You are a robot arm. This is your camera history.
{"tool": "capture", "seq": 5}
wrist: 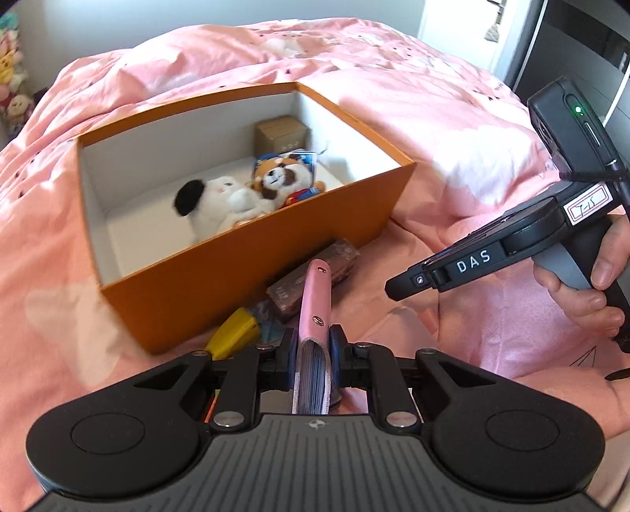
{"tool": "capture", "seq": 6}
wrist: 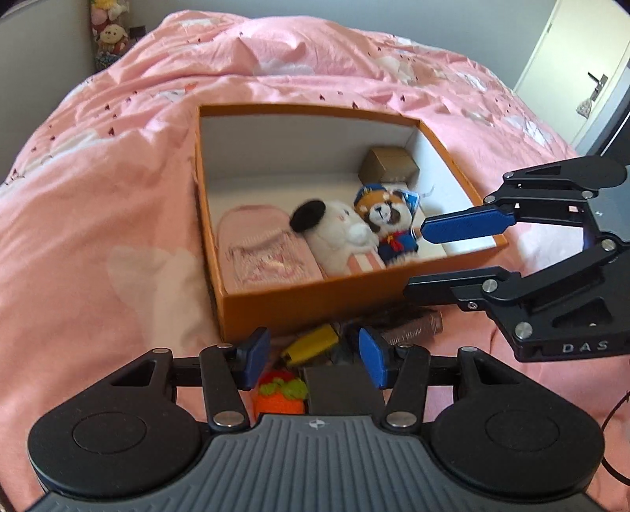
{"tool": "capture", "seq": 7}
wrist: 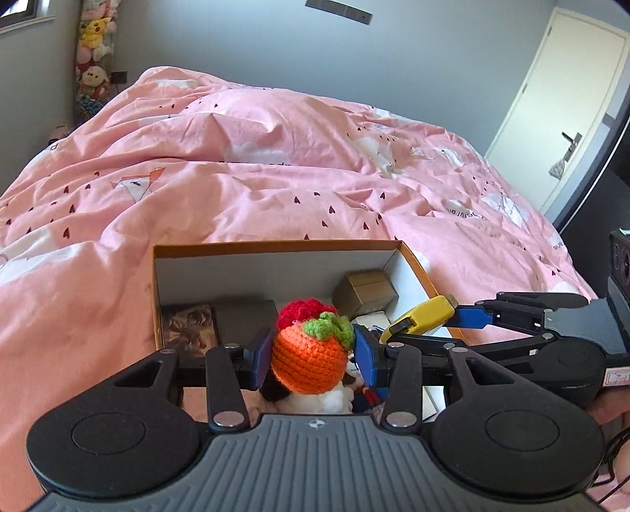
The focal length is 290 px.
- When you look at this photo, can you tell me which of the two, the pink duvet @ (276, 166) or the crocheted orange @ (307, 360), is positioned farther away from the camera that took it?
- The pink duvet
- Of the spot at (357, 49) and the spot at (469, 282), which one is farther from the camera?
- The spot at (357, 49)
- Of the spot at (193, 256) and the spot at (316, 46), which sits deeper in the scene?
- The spot at (316, 46)
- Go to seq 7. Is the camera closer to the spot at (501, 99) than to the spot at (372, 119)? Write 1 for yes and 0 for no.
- 0
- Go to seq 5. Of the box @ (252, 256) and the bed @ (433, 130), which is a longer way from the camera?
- The bed
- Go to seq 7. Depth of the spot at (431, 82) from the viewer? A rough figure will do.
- 176 cm
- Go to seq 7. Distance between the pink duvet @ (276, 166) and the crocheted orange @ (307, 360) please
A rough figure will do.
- 51 cm
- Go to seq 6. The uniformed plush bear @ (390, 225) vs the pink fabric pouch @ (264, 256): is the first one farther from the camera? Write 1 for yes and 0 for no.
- 1
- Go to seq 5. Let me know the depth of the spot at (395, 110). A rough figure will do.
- 36 cm
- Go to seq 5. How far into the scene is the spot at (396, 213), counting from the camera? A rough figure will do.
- 34 cm
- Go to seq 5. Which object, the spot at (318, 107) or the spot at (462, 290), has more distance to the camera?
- The spot at (318, 107)
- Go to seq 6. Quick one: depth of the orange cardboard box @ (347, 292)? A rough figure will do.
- 22 cm
